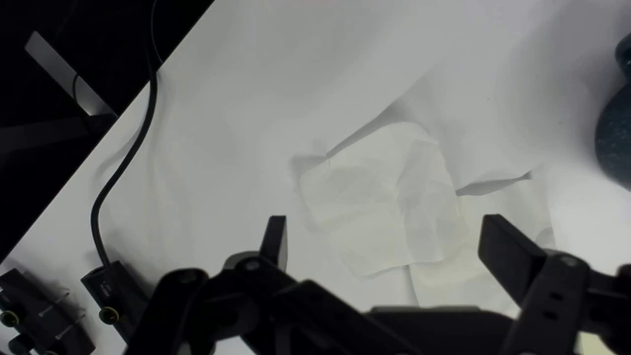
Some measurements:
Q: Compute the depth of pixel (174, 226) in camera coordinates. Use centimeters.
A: 36.8 centimeters
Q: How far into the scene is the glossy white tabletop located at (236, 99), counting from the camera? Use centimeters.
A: 31.5 centimeters
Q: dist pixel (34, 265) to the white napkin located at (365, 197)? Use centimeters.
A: 40.0 centimeters
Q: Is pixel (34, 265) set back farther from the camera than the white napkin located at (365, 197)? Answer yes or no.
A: yes
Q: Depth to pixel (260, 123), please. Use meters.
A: 0.317 meters
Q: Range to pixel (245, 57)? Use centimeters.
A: 30.2 centimeters
